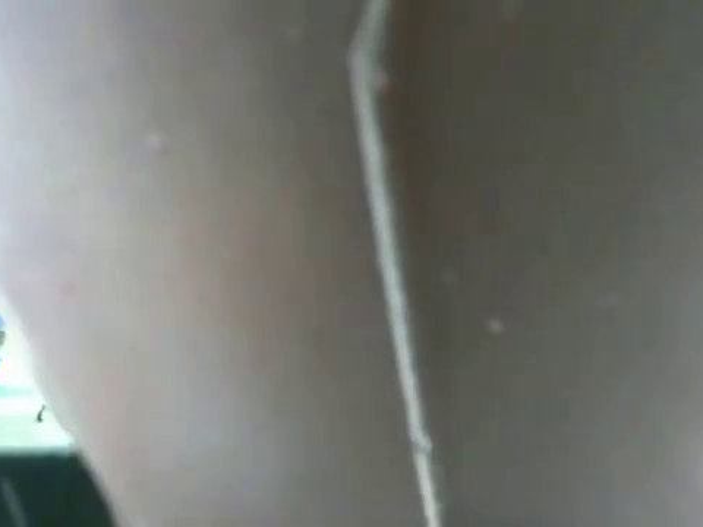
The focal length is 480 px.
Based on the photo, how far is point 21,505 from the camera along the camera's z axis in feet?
0.122

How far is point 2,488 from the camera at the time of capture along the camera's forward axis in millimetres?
37

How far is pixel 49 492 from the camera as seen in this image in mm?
37

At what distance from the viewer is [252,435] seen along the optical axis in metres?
0.056
